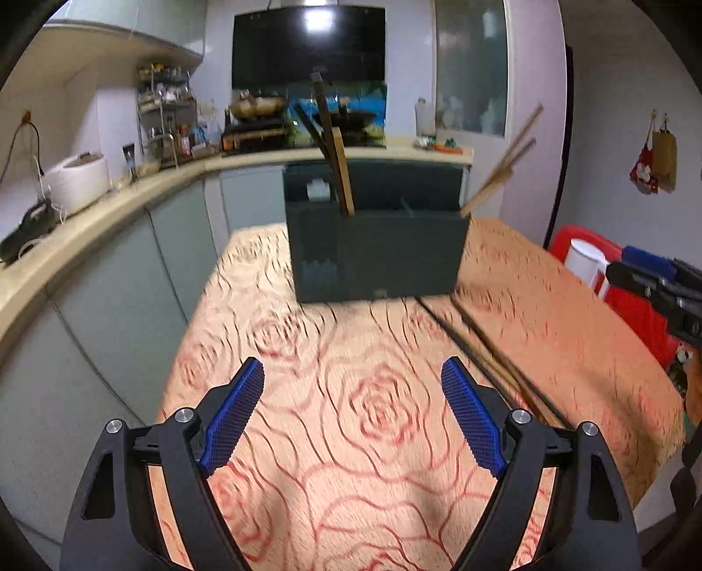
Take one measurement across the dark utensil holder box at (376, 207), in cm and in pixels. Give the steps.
Real span ~ 16.7 cm
Opposite edges: (374, 159), (382, 298)
Span in pixels = sqrt((382 - 374)**2 + (298 - 159)**2) = 139 px
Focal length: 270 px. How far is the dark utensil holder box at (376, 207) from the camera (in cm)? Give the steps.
Distance = focal length * real span / span in pixels = 270 * 16.7 / 139 = 32.4 cm
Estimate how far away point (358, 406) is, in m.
0.216
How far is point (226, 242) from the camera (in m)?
1.174
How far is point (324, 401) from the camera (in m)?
0.220
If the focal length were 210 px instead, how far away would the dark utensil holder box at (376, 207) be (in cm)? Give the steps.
Distance = focal length * real span / span in pixels = 210 * 16.7 / 139 = 25.2 cm
